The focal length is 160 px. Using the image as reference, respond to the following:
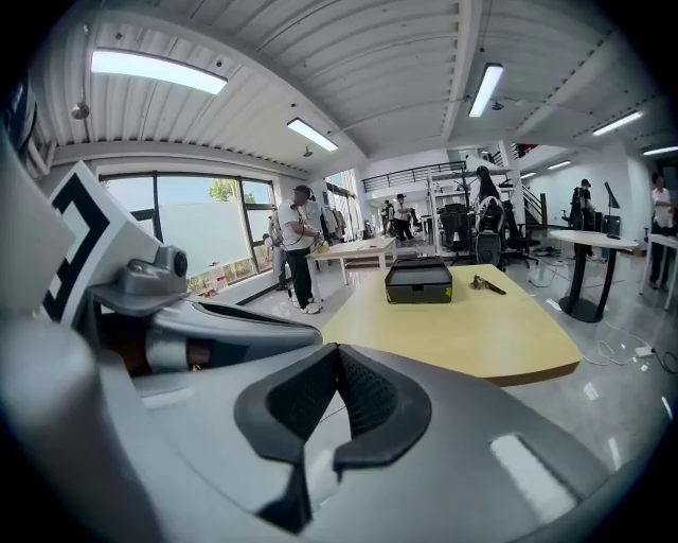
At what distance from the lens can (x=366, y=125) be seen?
6.278 metres

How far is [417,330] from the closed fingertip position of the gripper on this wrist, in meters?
1.025

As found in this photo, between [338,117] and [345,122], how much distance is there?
0.570m

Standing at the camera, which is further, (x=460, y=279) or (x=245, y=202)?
(x=245, y=202)

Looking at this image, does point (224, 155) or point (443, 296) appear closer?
point (443, 296)

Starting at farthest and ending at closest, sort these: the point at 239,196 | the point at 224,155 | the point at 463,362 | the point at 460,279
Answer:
the point at 239,196, the point at 224,155, the point at 460,279, the point at 463,362

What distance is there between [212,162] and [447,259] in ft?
41.646

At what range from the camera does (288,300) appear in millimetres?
6994

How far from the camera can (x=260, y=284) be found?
807.1cm

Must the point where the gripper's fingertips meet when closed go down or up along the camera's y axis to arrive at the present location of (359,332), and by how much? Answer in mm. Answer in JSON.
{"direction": "down", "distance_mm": 400}

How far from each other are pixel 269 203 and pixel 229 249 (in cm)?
408.3

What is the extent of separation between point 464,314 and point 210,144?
9.394 metres

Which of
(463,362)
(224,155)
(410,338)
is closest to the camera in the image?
(463,362)

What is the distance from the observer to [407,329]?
3.152 ft

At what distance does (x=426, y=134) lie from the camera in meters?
6.960

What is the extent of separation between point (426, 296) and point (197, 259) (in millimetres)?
8538

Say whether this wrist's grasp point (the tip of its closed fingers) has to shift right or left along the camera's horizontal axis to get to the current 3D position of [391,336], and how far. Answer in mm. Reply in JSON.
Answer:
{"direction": "right", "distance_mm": 338}

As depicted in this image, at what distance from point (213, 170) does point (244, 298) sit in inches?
255.14

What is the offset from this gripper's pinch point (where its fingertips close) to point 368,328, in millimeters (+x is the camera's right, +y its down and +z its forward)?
(213, 382, 965)

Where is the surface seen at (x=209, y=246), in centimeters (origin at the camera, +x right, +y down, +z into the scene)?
(-614.6, -92.3, 640.0)

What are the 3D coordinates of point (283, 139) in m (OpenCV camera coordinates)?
(-2.689, -6.157, 6.403)

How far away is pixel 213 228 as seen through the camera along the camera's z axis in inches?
258.26

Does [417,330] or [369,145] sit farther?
[369,145]

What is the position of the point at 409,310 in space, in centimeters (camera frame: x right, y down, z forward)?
(54.9, 34.3, 116.5)

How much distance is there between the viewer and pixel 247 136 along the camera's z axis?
5.316m

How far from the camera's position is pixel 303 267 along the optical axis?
5.265 meters

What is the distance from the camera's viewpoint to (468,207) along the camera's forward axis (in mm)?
5404
